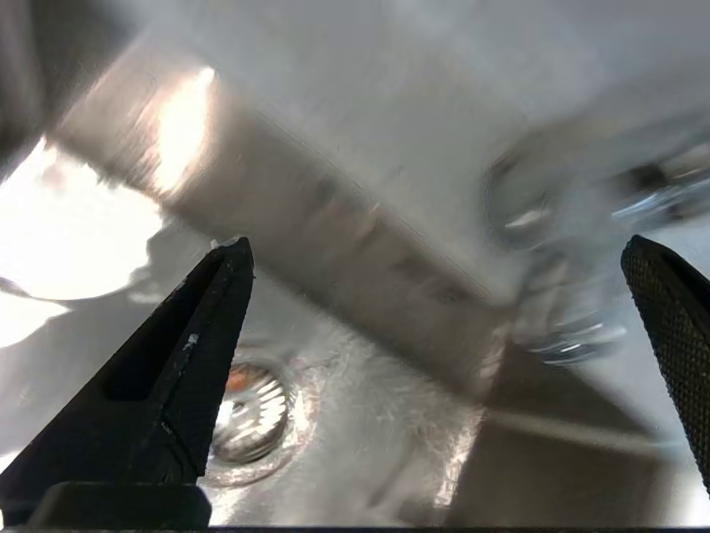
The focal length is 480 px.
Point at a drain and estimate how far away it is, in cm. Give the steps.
Location: (252, 411)
Edges: (239, 464), (265, 368)
Size in pixels = √((265 - 239)² + (464 - 368)²) = 99 px
True size ≈ 8.5 cm
Depth = focal length × true size / size in pixels = 480 × 8.5 / 99 = 41.2 cm
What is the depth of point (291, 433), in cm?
44.2
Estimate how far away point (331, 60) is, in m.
0.233
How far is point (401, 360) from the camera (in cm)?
46.9
